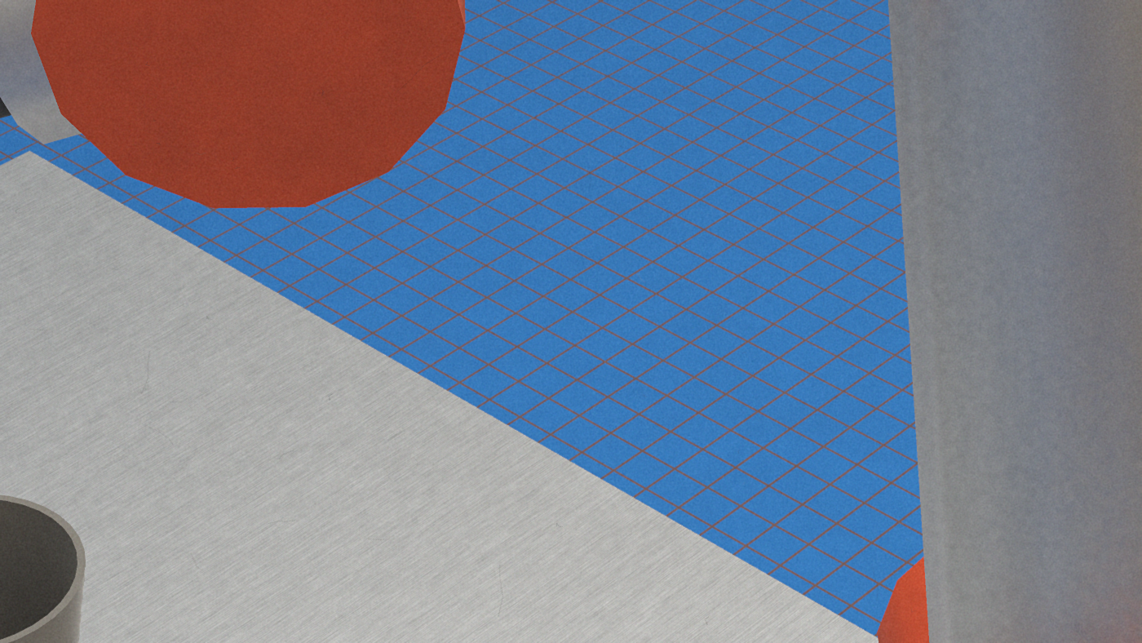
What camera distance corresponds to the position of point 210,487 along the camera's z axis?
1.283 m

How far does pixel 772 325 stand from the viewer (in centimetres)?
295.6

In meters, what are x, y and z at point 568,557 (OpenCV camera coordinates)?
(-0.001, 0.098, 1.245)

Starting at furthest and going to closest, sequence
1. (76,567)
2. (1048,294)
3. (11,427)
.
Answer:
(11,427) > (76,567) > (1048,294)

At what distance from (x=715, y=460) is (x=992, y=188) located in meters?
2.003

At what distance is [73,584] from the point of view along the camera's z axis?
1.102 meters

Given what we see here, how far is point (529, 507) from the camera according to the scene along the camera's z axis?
1272 mm

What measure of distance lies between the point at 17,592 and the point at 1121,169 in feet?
1.765

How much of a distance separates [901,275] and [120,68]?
2340 mm

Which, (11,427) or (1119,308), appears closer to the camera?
(1119,308)

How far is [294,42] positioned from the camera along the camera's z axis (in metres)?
0.727

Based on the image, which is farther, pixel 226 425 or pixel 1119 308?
pixel 226 425

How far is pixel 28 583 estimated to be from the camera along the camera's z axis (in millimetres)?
1154

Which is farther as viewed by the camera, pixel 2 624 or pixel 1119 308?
pixel 2 624

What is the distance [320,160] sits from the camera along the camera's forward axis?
747mm

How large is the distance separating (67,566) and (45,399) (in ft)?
0.706

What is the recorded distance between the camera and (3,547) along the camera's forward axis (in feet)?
3.775

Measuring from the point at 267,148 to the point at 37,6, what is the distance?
67 millimetres

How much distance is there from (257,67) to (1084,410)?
252mm

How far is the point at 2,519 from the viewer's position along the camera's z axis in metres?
1.145

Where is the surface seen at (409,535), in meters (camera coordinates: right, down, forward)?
(-0.068, 0.090, 1.257)

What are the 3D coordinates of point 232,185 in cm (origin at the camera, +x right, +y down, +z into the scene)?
(-8.4, -3.4, 75.0)

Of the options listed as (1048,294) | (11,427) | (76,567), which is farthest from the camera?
(11,427)
